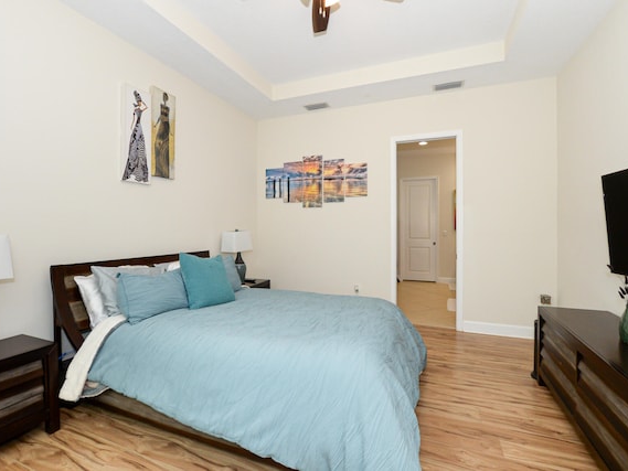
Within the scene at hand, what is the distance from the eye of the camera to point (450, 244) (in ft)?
24.2

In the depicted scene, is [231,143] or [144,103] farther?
[231,143]

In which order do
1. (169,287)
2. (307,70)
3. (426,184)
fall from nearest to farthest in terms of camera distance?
(169,287), (307,70), (426,184)

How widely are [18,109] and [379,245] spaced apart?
370 centimetres

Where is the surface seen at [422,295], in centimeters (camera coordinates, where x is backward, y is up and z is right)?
(-605, -110, 199)

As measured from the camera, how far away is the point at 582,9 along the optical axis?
8.28 feet

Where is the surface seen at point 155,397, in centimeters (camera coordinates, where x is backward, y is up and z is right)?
(-186, -94, -92)

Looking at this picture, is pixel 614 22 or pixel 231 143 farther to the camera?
pixel 231 143

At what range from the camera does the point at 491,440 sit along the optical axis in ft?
6.35

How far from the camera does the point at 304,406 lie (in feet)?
5.11

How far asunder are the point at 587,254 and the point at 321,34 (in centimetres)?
314

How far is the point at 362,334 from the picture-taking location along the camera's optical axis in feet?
6.12

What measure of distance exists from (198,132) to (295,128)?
4.95ft

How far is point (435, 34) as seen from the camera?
3125 millimetres

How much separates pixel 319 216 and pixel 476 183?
1999 mm

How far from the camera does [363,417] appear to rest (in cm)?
146

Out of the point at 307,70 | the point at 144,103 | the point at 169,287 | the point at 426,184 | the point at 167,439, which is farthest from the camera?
the point at 426,184

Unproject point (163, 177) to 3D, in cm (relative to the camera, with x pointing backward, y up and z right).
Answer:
(-321, 58, -150)

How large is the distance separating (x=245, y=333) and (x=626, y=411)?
183 cm

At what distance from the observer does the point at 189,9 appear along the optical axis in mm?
2733

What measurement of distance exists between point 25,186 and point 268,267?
3104 millimetres

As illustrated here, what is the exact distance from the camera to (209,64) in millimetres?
3251

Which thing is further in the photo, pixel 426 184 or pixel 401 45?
pixel 426 184
